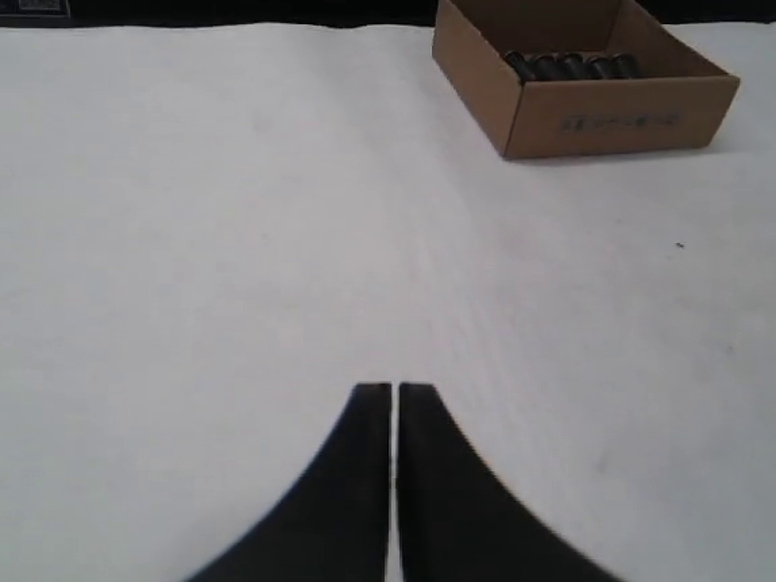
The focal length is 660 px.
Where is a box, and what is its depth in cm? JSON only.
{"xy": [618, 122], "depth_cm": 40.5}
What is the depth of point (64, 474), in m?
0.235
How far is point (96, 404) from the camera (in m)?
0.258
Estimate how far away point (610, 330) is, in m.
0.313
